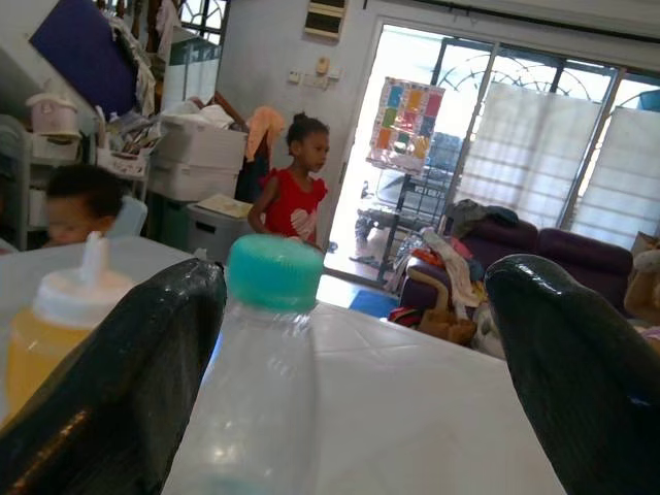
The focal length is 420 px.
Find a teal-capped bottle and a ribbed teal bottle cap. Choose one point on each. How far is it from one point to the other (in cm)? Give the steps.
Teal-capped bottle: pixel (243, 415), depth ≈ 12.3 cm
Ribbed teal bottle cap: pixel (273, 272), depth ≈ 12.0 cm
Offset across the image ≈ 4.3 cm
Depth offset = 12.3 - 12.0 = 0.3 cm
Distance = sqrt(offset across the image^2 + depth offset^2) = sqrt(4.3^2 + 0.3^2) = 4.3 cm
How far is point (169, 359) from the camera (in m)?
0.068
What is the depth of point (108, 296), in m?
0.173
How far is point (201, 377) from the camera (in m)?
0.087
